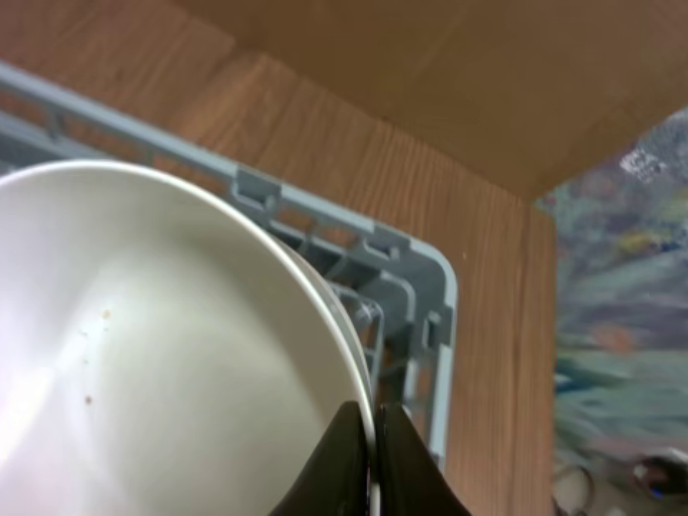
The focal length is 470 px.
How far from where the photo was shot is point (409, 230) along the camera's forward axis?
45.9 centimetres

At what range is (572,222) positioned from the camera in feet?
1.878

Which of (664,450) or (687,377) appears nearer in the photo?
(687,377)

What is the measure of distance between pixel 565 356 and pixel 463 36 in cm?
67.1

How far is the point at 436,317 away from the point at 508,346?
165mm

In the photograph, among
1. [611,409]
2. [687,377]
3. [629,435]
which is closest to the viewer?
[687,377]

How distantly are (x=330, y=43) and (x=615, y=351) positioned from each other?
0.716 metres

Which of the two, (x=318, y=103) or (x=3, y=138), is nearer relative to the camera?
(x=3, y=138)

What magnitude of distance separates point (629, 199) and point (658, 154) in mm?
73

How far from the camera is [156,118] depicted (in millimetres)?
402

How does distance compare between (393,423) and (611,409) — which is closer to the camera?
(393,423)

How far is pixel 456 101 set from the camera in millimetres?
463

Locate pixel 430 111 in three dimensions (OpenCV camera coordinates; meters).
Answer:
(0.091, -0.153, 0.481)

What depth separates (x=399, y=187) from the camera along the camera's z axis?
0.478 meters

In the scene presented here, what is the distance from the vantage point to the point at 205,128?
41.6 cm

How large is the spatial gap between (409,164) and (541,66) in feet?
0.515

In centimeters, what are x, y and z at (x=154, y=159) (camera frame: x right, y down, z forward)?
(-11.7, -6.1, 29.6)

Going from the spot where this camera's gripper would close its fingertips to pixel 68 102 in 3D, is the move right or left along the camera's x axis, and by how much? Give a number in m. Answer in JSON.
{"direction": "left", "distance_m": 0.157}

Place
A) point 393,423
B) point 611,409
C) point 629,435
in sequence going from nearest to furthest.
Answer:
point 393,423 < point 611,409 < point 629,435

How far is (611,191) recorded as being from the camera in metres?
0.514

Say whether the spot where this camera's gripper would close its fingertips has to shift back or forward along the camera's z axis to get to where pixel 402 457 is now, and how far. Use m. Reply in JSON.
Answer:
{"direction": "back", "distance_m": 0.027}

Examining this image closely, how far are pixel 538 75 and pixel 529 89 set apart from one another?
1.7 centimetres

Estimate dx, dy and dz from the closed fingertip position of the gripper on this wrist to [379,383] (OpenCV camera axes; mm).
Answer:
(22, 62, 263)

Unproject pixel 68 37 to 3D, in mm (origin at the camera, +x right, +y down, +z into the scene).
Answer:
(-231, -185, 401)

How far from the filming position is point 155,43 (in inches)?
17.01

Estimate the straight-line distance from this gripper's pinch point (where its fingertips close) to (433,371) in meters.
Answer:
0.204

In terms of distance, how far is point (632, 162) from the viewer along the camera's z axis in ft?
1.551
